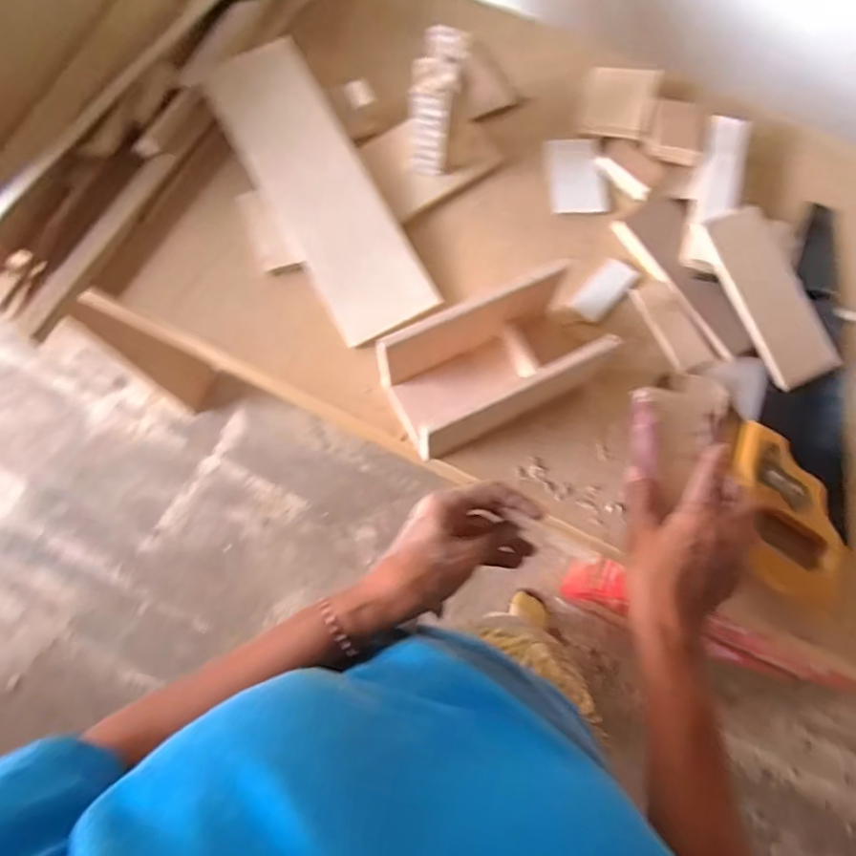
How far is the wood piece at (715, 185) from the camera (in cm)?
55.5
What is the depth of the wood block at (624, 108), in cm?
59.4
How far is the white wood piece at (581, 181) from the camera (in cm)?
58.7
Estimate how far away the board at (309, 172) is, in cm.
55.3
